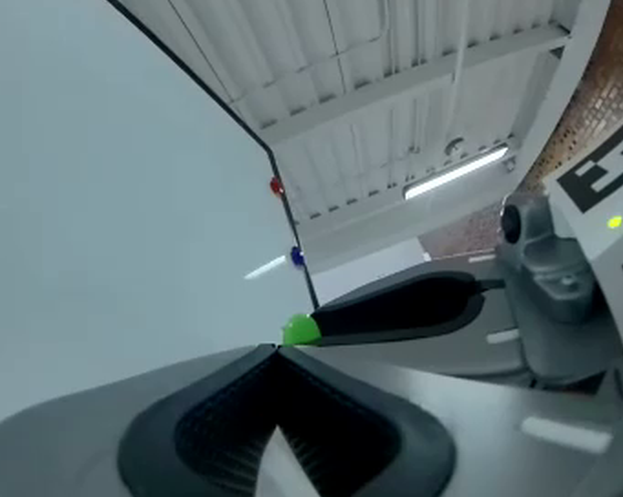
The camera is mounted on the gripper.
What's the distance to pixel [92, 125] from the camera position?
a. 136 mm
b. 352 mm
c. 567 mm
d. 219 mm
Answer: a.
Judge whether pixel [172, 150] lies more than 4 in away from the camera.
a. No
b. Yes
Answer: b.
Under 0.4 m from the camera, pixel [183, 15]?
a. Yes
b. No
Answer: b.
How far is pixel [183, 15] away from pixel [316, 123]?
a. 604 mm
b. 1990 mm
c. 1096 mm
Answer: c.
